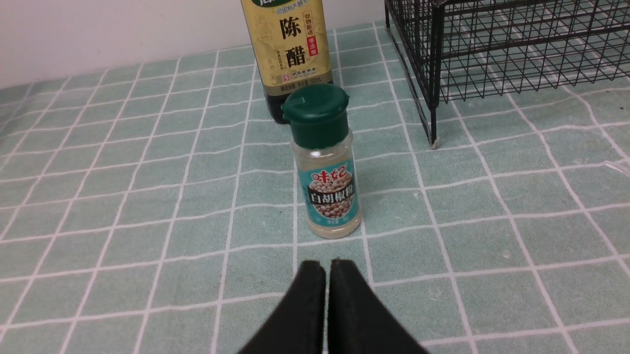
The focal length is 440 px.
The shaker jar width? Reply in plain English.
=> The shaker jar measures 3.5 cm across.
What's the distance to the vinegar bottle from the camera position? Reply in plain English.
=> Measured from the camera, the vinegar bottle is 36.9 cm away.
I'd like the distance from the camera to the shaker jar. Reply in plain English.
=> The distance from the camera to the shaker jar comes out to 26.6 cm.
